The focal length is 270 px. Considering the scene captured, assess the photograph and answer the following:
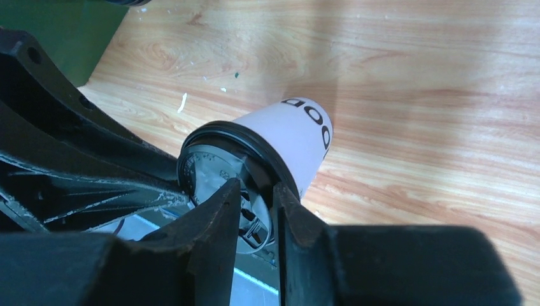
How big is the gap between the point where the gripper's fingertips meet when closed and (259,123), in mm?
42

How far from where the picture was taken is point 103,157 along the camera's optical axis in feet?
0.562

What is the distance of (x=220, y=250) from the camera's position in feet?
0.323

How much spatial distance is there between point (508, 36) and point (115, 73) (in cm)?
41.3

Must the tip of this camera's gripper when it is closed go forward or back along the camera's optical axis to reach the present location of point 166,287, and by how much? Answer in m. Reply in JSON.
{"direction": "back", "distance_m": 0.094}

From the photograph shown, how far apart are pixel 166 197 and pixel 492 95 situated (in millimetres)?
219

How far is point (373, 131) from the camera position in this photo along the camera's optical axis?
8.79 inches

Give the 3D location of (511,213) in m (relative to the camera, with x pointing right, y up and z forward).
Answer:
(0.178, -0.045, 0.197)

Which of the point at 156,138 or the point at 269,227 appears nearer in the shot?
the point at 269,227

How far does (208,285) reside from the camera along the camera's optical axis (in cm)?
8.1

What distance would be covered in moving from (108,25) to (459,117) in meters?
0.362

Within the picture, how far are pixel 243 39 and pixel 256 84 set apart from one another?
0.042 m

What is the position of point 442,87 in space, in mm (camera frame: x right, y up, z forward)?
(120, 43, 185)

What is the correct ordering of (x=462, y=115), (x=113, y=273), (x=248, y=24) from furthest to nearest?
(x=248, y=24) > (x=462, y=115) > (x=113, y=273)

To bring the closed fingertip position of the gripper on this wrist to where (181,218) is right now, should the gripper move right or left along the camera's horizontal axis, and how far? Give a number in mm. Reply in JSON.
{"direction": "left", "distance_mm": 23}

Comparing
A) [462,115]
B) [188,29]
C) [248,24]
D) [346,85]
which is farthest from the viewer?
[188,29]

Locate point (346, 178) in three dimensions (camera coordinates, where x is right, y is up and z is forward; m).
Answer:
(0.075, -0.025, 0.257)

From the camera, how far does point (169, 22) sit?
0.284 meters

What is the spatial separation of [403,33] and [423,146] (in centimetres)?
8.4

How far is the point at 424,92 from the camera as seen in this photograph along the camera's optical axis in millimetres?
192

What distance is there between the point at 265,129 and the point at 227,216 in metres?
0.068

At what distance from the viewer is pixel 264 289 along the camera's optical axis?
417 millimetres

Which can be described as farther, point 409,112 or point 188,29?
point 188,29

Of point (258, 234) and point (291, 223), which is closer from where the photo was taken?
point (291, 223)

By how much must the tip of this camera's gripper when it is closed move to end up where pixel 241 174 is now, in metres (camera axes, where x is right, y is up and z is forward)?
(-0.008, 0.005, 0.001)

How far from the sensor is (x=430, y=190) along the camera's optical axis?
22.1 centimetres

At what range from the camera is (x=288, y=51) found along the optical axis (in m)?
0.231
